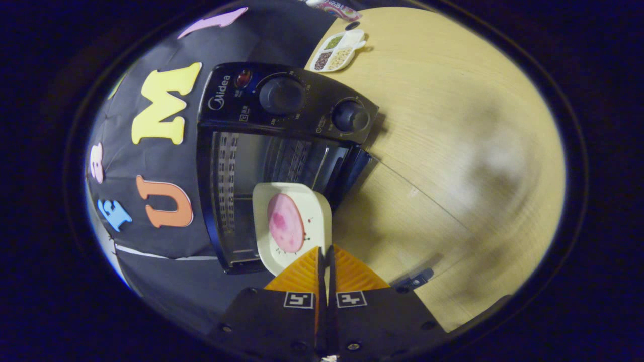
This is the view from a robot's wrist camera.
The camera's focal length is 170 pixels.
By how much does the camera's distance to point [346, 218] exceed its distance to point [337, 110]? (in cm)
12.2 centimeters.
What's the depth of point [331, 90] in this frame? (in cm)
12.1 centimeters.
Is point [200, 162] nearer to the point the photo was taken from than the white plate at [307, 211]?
Yes.
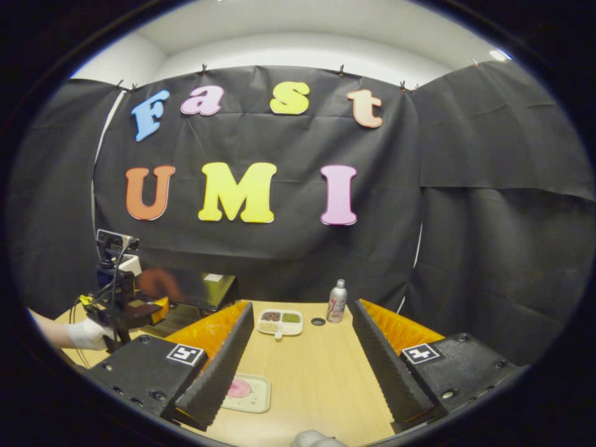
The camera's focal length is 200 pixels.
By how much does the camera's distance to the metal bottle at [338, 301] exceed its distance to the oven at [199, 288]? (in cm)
12.3 centimeters.
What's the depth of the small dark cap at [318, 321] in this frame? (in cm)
62.8 centimeters.
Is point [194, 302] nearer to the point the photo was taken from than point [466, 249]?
Yes.
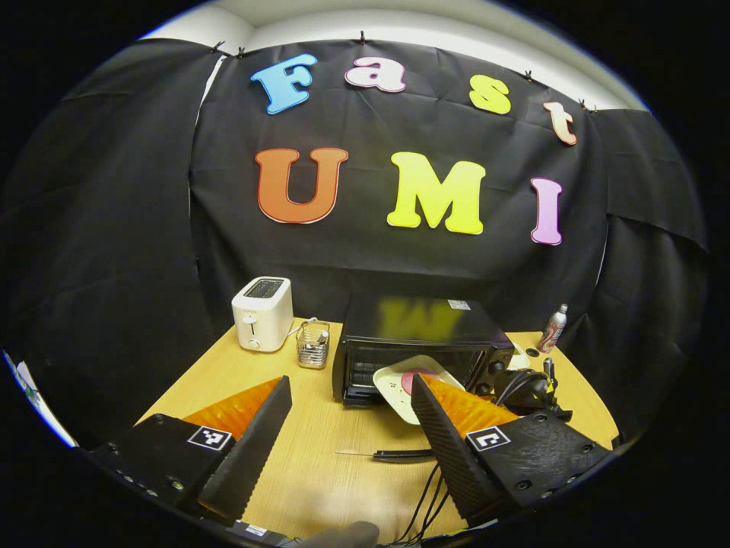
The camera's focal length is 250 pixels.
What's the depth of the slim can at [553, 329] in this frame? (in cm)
54.7 centimeters.
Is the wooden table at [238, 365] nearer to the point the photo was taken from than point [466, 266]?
Yes.
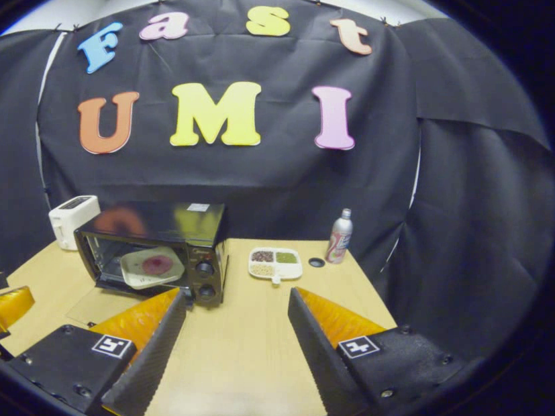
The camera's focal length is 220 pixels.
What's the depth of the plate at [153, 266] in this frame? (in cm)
41.8 centimeters.
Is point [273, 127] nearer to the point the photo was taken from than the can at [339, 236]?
No.
